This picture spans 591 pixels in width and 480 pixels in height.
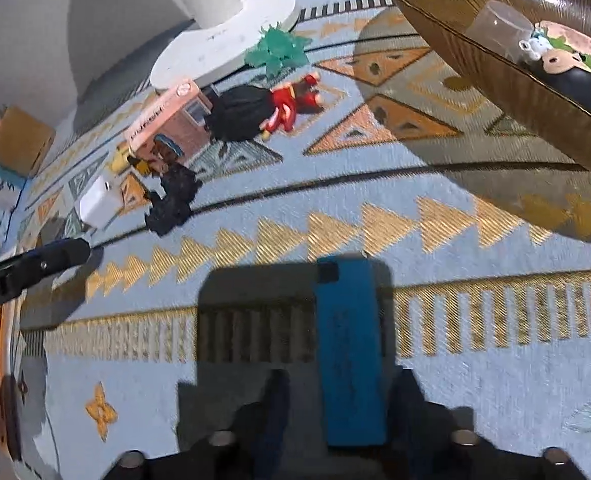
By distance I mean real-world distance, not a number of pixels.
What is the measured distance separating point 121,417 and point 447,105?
0.279 m

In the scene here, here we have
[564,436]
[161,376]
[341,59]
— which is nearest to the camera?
[564,436]

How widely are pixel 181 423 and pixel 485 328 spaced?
0.161 m

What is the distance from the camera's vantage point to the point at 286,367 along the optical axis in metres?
0.133

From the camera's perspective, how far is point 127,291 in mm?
189

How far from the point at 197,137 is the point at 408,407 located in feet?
0.644

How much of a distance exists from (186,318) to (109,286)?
8.8cm

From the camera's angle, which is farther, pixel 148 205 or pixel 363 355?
pixel 148 205

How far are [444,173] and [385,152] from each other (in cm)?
3.2

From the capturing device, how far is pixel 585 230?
0.102m

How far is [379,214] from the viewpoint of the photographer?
14.3 centimetres

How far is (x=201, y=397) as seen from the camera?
0.143 m

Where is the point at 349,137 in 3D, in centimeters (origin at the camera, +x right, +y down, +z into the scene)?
(2.8, -5.8, 16.6)

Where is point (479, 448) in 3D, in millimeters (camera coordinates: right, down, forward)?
(48, 53, 58)

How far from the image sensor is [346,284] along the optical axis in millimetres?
125

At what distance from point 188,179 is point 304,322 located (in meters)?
0.119

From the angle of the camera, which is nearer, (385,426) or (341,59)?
(385,426)

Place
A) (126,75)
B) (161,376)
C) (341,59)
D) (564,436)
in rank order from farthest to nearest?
(126,75), (341,59), (161,376), (564,436)

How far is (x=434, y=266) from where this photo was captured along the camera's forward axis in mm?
125

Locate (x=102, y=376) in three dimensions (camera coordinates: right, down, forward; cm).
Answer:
(-14.2, 8.7, 17.7)

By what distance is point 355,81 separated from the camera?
183mm

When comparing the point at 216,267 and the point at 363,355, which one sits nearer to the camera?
the point at 363,355

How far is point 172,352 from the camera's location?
15.9cm
